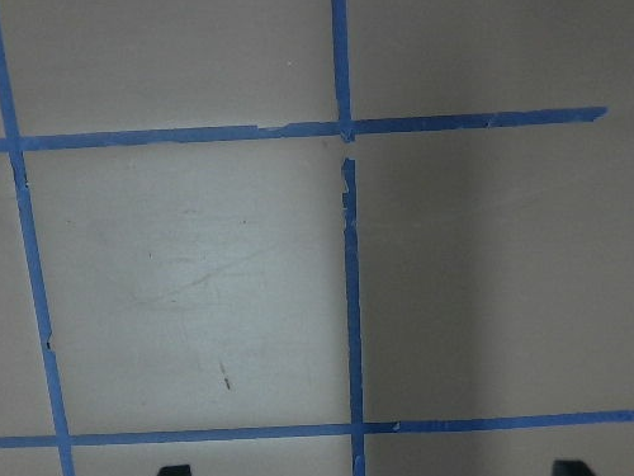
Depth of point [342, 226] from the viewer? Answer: 43.9 centimeters
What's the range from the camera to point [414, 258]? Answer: 44.4 centimeters
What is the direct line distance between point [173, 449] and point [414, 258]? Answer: 25.2 centimeters
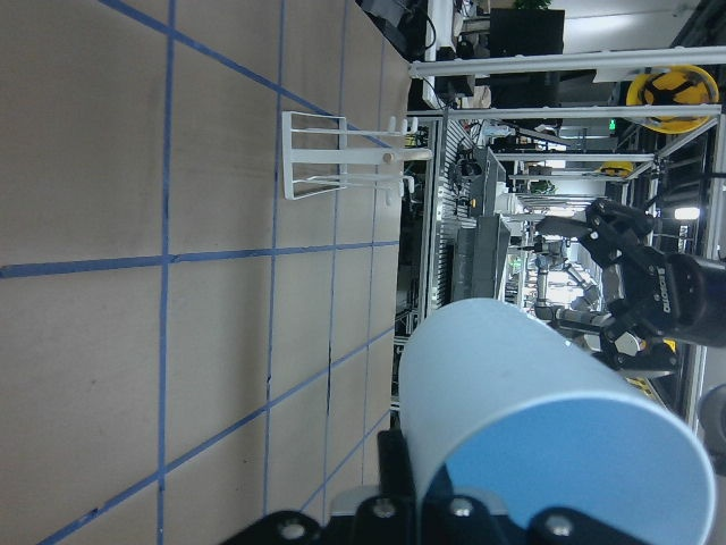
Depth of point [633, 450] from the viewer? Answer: 15.3 centimeters
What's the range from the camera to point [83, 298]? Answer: 46.8 centimeters
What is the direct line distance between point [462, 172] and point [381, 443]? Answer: 212.2 centimeters
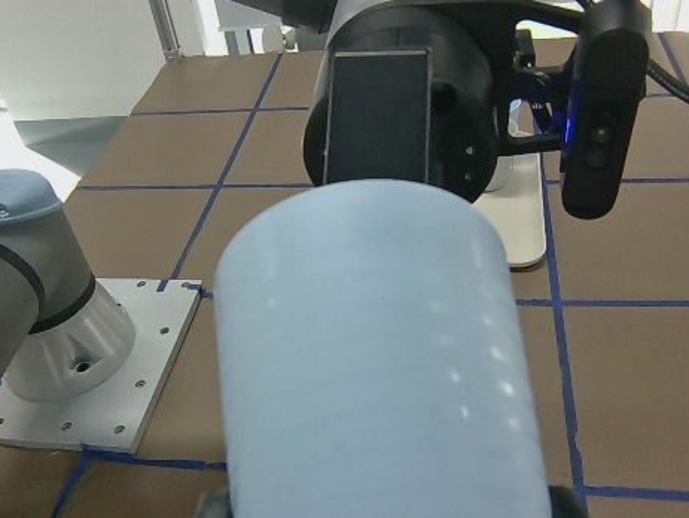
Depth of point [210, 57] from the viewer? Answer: 143.8 centimeters
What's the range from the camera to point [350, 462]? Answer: 11.6 centimeters
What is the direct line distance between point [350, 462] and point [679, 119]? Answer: 108.0 centimeters
